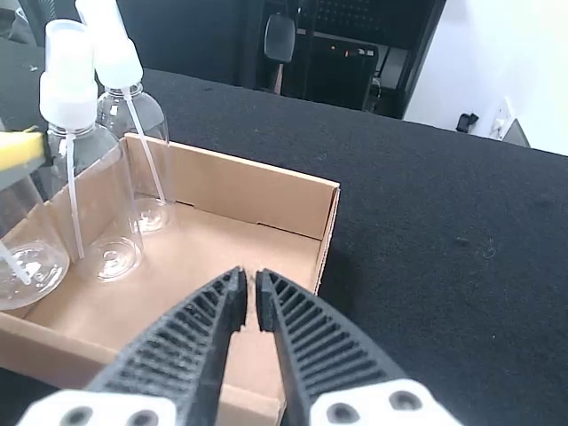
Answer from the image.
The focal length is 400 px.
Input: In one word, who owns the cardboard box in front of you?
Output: Unknown
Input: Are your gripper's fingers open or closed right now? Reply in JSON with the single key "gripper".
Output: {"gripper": "closed"}
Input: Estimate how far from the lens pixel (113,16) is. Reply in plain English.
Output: Seen from the camera, pixel (113,16) lies at a depth of 188 mm.
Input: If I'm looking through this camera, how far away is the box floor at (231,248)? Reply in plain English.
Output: Measured from the camera, the box floor at (231,248) is 274 mm away.
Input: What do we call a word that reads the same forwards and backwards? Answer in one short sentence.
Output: It is called a palindrome.
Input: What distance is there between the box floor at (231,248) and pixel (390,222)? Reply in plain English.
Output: From the box floor at (231,248) to pixel (390,222) it is 125 mm.
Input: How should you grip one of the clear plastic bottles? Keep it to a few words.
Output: Gently, around the body, keeping it upright.
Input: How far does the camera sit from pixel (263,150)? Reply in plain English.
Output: The depth at pixel (263,150) is 368 mm.
